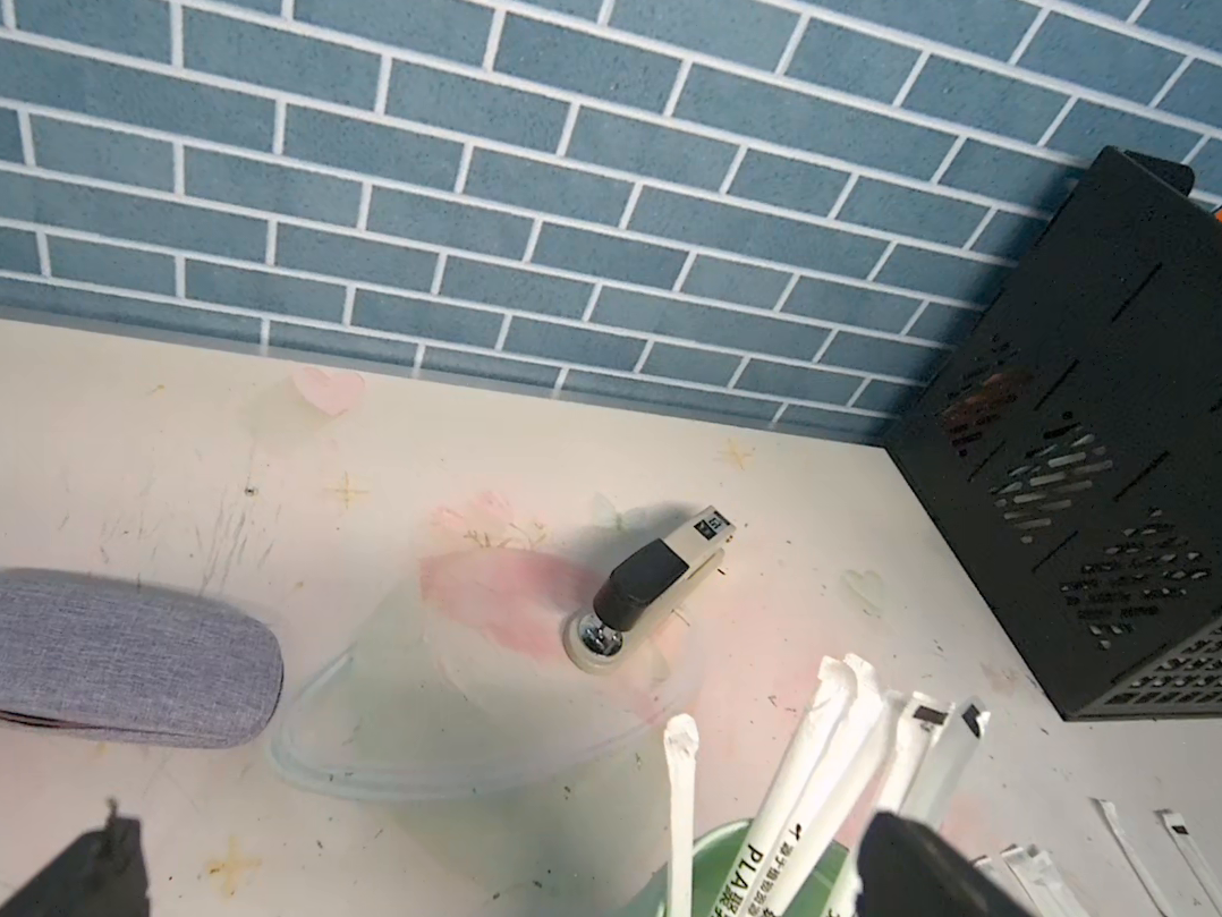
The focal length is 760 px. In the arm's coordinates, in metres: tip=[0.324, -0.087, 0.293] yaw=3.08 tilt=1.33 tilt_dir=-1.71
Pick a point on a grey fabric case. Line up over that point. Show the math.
Grey fabric case: at (50, 651)
Spot straight below the gripper: below the image
Offset right in the image ≈ -0.137 m
Offset up in the image ≈ 0.153 m
Image right, in the arm's axes = (cos(yaw), sin(yaw)) = (cos(3.08), sin(3.08)) = (-0.998, 0.062)
Image up, in the arm's axes = (-sin(yaw), cos(yaw)) = (-0.062, -0.998)
Move = offset right × image right + offset up × image up = -0.137 × (-0.998, 0.062) + 0.153 × (-0.062, -0.998) = (0.127, -0.161) m
Goal = tip + move = (0.324, -0.087) + (0.127, -0.161) = (0.451, -0.248) m
Distance to move = √(0.127² + (-0.161)²) = 0.205 m
Lined up to begin with (within 0.02 m)? 0.205 ≥ 0.02, so no
